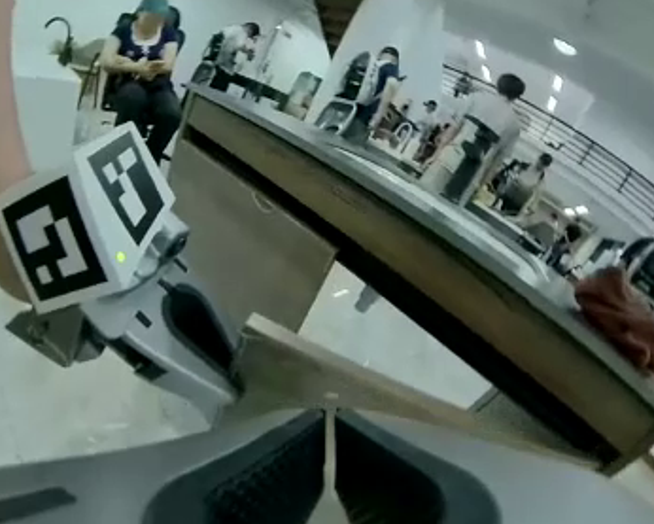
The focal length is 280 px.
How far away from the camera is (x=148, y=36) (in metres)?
1.414

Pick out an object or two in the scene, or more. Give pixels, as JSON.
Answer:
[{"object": "red cloth", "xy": [620, 309]}]

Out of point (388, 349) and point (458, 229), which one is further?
point (388, 349)

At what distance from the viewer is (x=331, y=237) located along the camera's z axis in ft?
1.075

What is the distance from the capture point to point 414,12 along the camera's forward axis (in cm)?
256.3

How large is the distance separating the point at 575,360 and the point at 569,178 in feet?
24.249

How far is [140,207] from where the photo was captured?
0.146 metres

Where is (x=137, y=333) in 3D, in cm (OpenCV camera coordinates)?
(-10.9, 4.0, 14.4)

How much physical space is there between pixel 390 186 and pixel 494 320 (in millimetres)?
167

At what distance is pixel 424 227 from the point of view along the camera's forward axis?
0.258 metres

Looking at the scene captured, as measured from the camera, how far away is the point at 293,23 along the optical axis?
438.9 centimetres

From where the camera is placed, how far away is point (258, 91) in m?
3.306

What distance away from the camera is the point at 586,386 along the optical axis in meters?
0.187

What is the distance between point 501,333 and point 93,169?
12.33 inches

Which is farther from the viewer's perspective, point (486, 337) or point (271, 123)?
point (271, 123)

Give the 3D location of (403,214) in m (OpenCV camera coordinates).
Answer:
(0.073, -0.046, 0.268)

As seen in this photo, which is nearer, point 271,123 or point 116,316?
point 116,316

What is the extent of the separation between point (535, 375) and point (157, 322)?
30.9 centimetres
